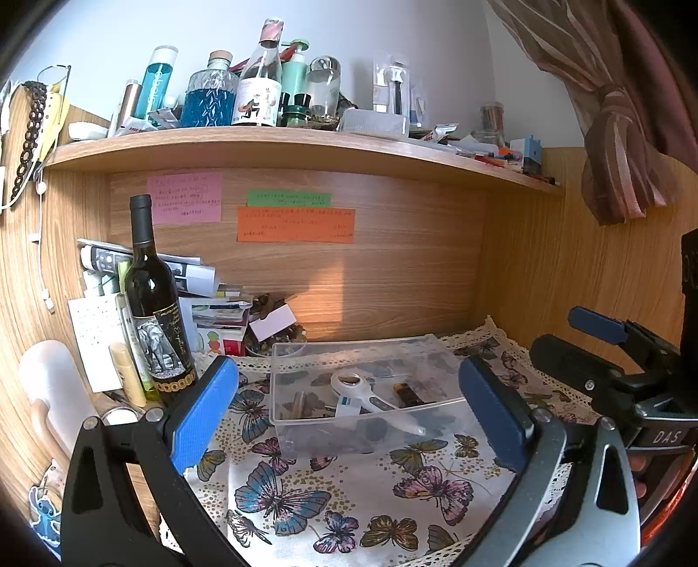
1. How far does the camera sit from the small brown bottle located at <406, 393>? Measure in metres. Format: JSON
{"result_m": 0.367}
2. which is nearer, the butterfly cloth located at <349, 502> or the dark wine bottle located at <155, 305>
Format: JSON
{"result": "butterfly cloth"}
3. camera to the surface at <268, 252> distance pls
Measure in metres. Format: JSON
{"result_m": 0.448}
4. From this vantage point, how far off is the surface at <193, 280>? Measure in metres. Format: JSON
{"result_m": 0.309}
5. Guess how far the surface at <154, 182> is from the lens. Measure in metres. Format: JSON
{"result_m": 0.343}
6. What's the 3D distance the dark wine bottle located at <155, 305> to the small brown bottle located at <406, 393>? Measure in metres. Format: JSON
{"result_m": 0.353}
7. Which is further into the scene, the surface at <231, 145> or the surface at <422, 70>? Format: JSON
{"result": "surface at <422, 70>"}
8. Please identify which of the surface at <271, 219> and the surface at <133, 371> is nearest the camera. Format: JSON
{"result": "surface at <133, 371>"}
